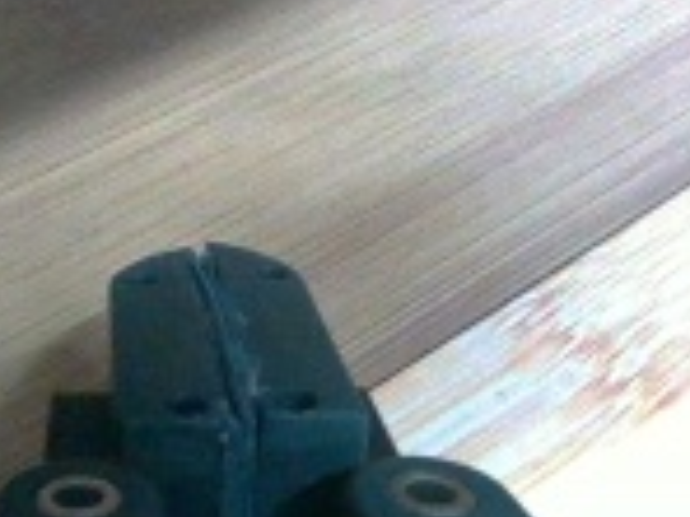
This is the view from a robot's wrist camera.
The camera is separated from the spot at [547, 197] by fifteen centimetres.
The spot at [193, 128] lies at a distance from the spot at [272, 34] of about two centimetres.
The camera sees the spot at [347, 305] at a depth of thirteen centimetres.
